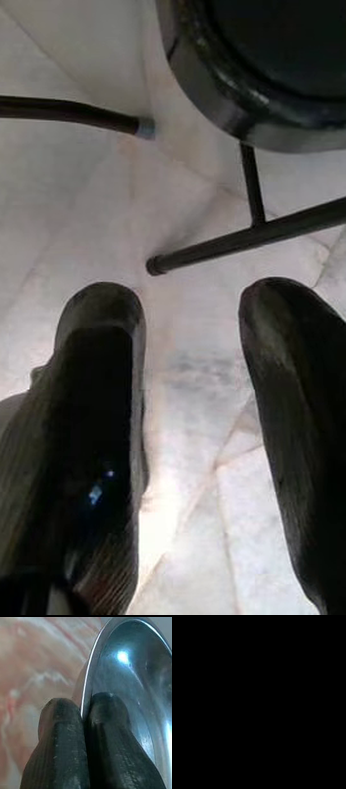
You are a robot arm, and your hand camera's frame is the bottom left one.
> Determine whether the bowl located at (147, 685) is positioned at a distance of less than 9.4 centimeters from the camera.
no
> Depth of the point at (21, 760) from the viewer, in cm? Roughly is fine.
about 22 centimeters
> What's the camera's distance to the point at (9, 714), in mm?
about 243 millimeters
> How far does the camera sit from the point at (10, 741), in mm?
about 222 millimeters
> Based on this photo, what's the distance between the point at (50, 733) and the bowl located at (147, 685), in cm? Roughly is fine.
about 17 centimeters
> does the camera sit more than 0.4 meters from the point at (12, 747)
no
